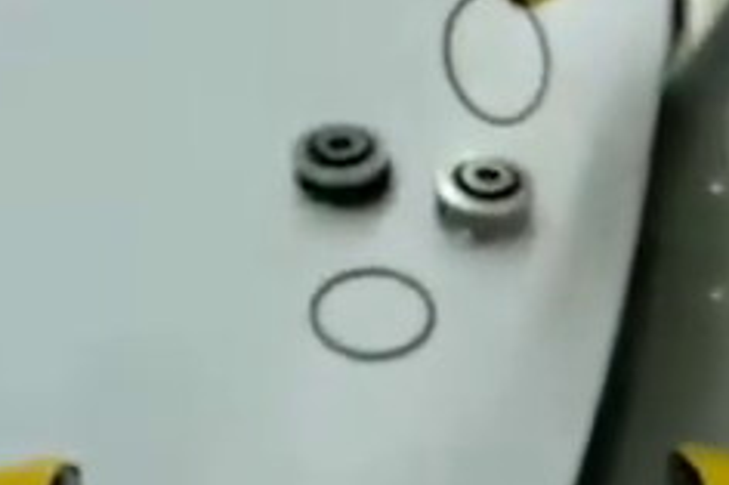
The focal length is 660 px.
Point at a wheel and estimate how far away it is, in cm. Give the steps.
Pixel: (341, 162)
Opposite edges: (294, 165), (390, 165)
Apparent span = 390 - 294 = 96 px
True span ≈ 4.0 cm
Depth = focal length * true span / apparent span = 660 * 4.0 / 96 = 27.5 cm
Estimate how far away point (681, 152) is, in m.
0.336
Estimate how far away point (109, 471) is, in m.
0.177
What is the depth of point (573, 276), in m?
0.245
